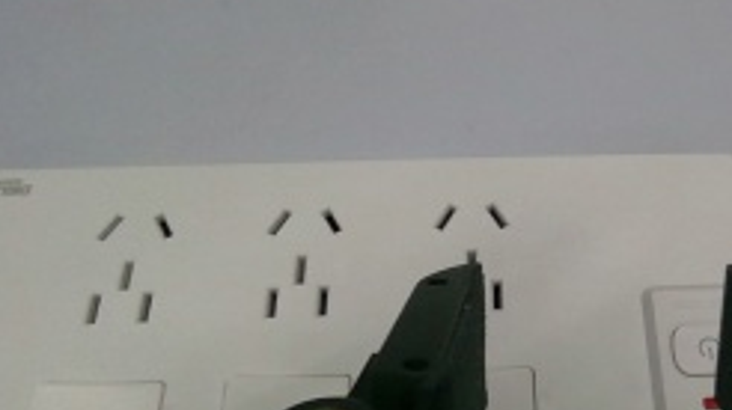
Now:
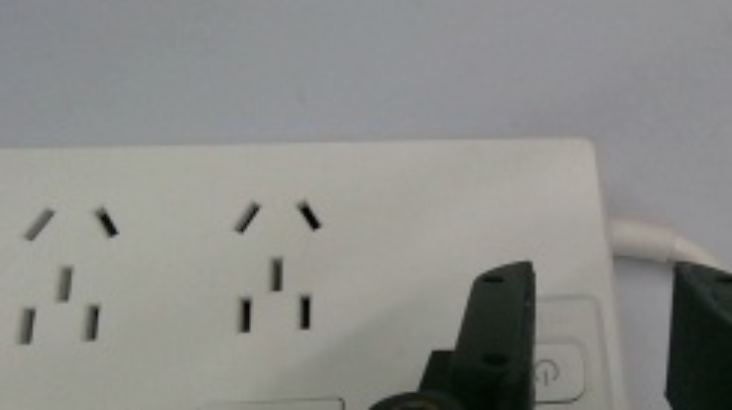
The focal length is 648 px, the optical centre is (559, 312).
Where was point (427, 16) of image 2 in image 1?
[575, 60]
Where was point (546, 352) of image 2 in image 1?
[707, 332]
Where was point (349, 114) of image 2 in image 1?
[513, 141]
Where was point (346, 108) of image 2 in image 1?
[511, 136]
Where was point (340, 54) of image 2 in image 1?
[504, 93]
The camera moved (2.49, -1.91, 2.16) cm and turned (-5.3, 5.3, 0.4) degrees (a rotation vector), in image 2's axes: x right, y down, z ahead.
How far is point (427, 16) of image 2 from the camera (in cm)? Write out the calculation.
Match in image 1: (575, 60)
Lens distortion: small
Without the rotation = (575, 60) rotated by (5.3, -5.3, -0.4) degrees = (512, -12)
Shift in x = 512 - 427 = 85 px
Pixels from centre = 512 - 559 = -47 px
Depth = (focal length · move right - pixels from centre · move ahead) / shift = (648 · 2.49 - (-47) · 2.16) / 85 = (1613.52 - (-101.52)) / 85 = 1715.04 / 85 = 20.2 cm
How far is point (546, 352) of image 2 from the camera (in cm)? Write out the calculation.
Match in image 1: (707, 332)
Lens distortion: small
Without the rotation = (707, 332) rotated by (5.3, -5.3, -0.4) degrees = (645, 271)
Shift in x = 645 - 546 = 99 px
Pixels from centre = 645 - 559 = 86 px
Depth = (focal length · move right - pixels from centre · move ahead) / shift = (648 · 2.49 - 86 · 2.16) / 99 = (1613.52 - 185.76) / 99 = 1427.76 / 99 = 14.4 cm
